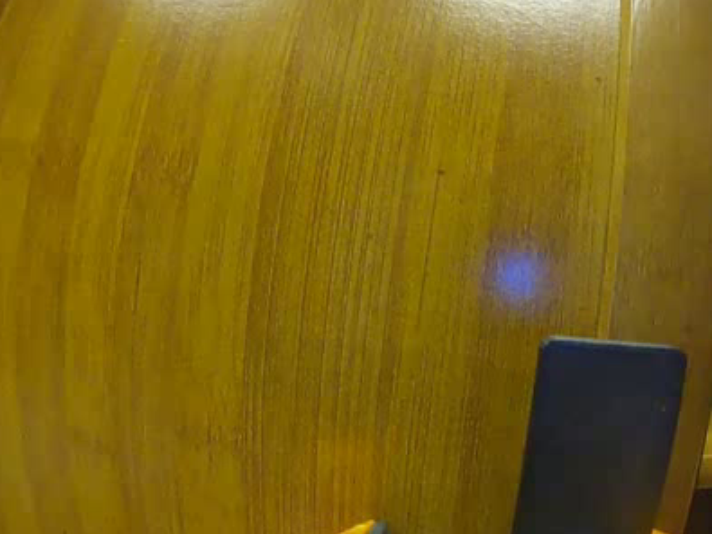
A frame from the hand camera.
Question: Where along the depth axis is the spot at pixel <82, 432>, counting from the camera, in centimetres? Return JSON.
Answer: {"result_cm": 15.7}

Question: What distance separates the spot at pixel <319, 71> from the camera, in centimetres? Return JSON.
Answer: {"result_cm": 14.4}

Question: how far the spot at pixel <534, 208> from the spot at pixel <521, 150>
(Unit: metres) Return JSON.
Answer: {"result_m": 0.017}

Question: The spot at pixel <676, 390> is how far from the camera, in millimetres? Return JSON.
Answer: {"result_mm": 102}

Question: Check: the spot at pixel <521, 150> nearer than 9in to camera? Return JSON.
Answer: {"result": true}

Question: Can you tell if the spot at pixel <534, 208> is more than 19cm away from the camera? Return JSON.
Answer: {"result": false}

